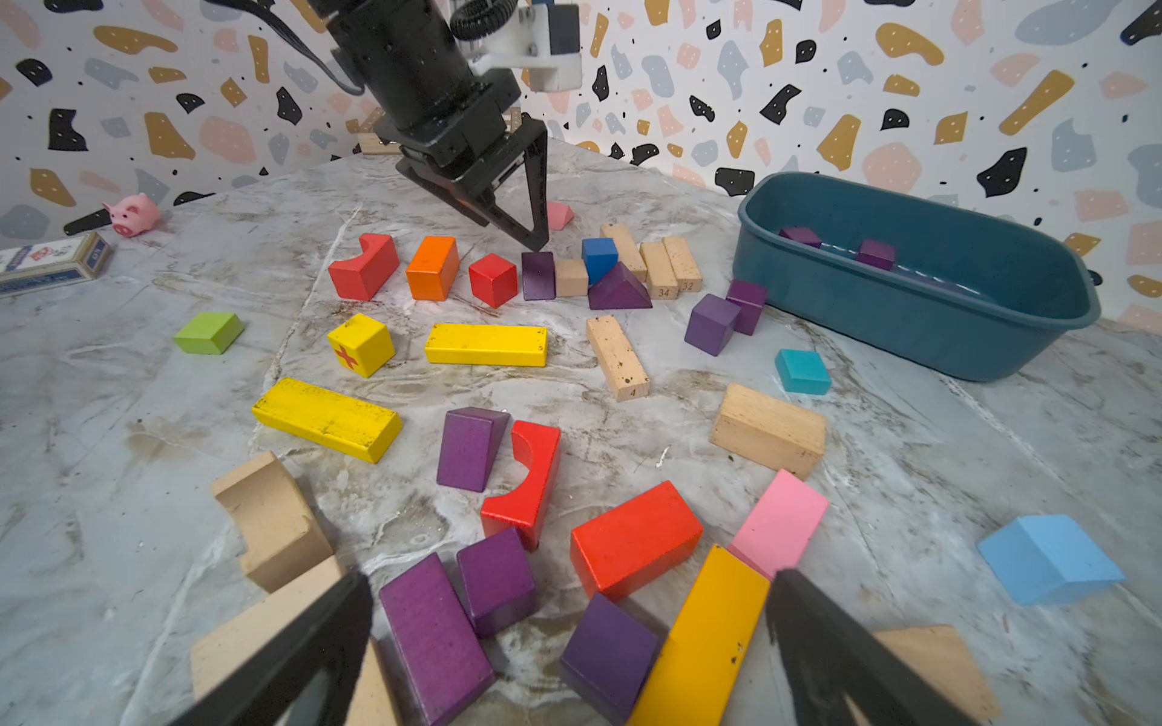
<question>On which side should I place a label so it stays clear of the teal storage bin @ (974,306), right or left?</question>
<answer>Left.</answer>
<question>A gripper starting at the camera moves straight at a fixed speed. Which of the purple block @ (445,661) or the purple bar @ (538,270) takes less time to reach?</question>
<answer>The purple block.</answer>
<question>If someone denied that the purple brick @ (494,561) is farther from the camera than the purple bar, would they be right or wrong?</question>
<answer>Right.</answer>
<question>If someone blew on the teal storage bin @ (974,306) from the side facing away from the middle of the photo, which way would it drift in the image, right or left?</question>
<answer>Left.</answer>
